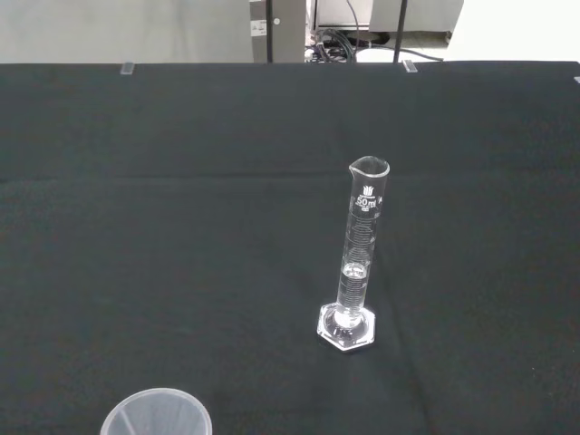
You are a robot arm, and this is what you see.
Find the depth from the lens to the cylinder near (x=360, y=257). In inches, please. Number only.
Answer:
18.9
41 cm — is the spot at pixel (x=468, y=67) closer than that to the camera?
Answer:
Nope.
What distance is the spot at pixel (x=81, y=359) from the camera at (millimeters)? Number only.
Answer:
517
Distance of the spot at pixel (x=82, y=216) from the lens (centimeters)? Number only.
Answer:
66.9
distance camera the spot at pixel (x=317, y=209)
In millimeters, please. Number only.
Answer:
694
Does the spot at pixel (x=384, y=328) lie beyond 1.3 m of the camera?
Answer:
Nope.
